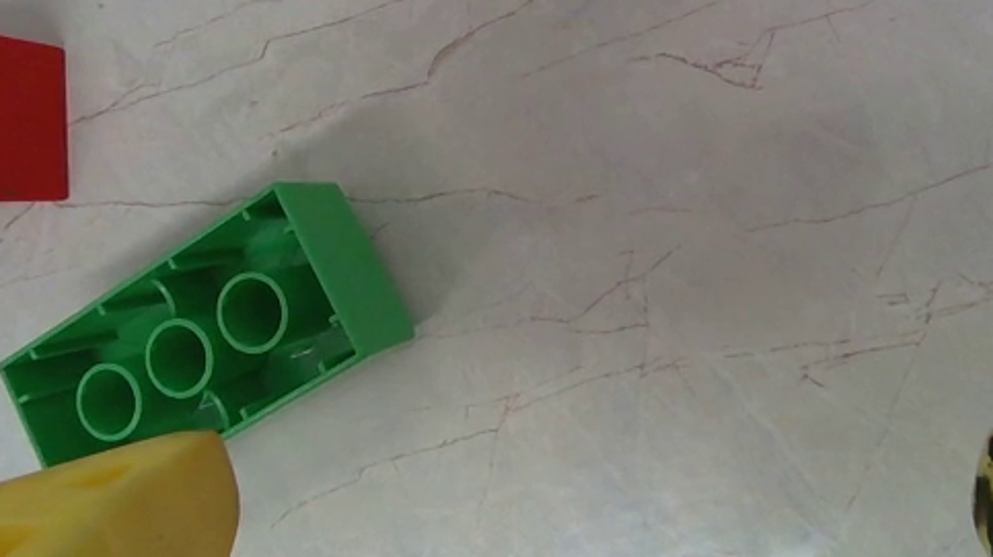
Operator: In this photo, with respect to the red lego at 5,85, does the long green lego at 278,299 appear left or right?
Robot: right
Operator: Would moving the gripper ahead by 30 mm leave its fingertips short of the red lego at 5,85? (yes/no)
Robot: yes
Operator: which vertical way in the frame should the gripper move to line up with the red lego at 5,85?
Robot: up
